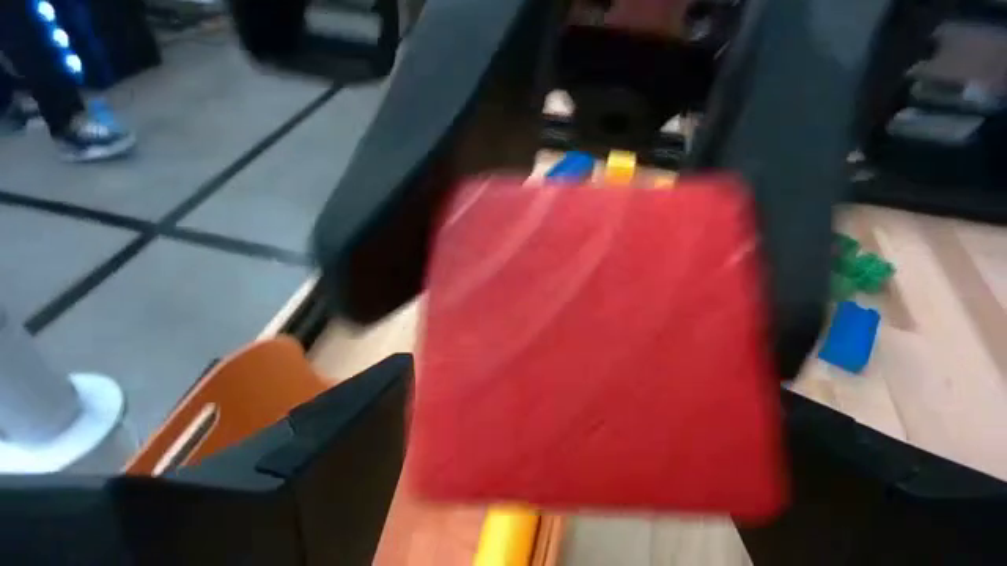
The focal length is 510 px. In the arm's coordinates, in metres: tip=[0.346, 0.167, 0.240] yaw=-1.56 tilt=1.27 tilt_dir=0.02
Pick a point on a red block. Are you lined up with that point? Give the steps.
Red block: pixel (598, 346)
Where the gripper would land if lowered straight down: (555, 376)
Offset right in the picture: about 0.001 m
Offset up in the picture: about -0.042 m (measured in the arm's xy plane; from this camera angle, the point appears above the landing spot)
Picture right, in the arm's axes = (cos(yaw), sin(yaw)) = (cos(-1.56), sin(-1.56)) = (0.011, -1.000)
Picture up, in the arm's axes = (-sin(yaw), cos(yaw)) = (1.000, 0.011)
Move = offset right * picture right + offset up * picture up = 0.001 * (0.011, -1.000) + (-0.042) * (1.000, 0.011) = (-0.042, -0.001) m
New position = tip + move = (0.346, 0.167) + (-0.042, -0.001) = (0.304, 0.166) m
Distance to move = sqrt((-0.042)^2 + (-0.001)^2) = 0.042 m
Lined up (within 0.02 m)? 0.042 >= 0.02, so no
